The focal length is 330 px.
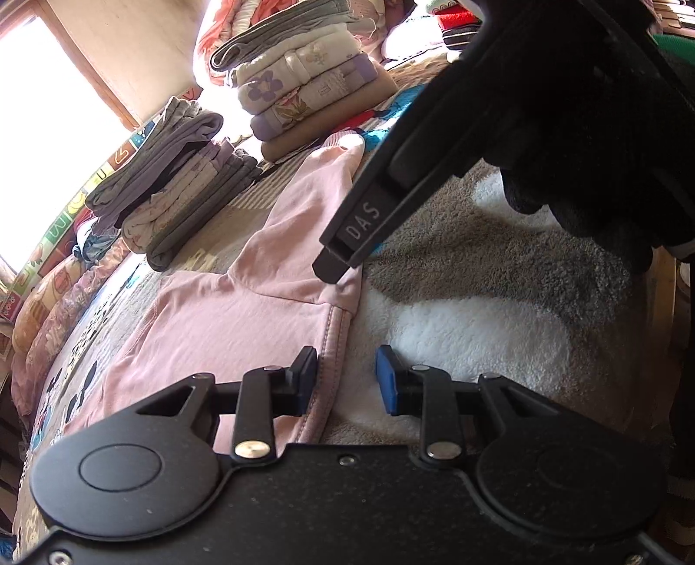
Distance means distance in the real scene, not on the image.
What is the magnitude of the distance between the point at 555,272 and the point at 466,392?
0.080m

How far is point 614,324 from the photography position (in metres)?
0.103

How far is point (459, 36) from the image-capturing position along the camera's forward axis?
306 millimetres

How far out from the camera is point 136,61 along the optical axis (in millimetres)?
1232

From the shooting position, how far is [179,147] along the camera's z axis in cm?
44.0

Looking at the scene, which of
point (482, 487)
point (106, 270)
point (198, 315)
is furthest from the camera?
point (106, 270)

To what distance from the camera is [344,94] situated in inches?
17.22

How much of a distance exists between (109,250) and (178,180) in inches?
34.76

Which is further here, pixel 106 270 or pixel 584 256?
pixel 106 270

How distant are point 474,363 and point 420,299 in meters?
0.047

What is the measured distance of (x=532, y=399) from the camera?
75 mm

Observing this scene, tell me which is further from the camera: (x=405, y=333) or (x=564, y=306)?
(x=405, y=333)

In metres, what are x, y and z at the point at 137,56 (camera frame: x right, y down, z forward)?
(-1.226, -1.293, 1.223)

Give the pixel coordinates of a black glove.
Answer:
(587, 144)

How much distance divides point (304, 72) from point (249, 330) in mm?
395

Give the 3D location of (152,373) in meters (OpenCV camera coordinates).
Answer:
(-0.181, 0.086, 0.250)

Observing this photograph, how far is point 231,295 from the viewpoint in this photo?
0.849 ft

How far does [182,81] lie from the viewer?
145.1 cm
